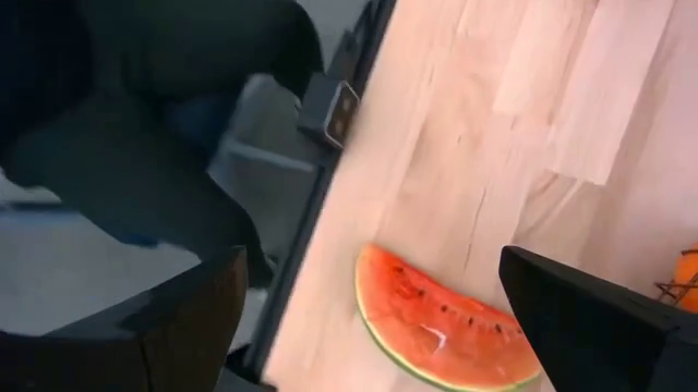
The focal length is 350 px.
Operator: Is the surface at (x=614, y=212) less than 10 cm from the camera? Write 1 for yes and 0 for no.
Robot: 0
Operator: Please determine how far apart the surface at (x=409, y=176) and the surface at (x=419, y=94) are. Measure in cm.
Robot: About 6.7 cm
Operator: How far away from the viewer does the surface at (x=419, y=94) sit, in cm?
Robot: About 28.2 cm
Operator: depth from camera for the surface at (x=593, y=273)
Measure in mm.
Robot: About 241 mm
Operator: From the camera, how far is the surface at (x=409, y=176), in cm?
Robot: About 27.9 cm
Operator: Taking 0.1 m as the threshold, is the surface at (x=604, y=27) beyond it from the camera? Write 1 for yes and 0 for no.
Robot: 1
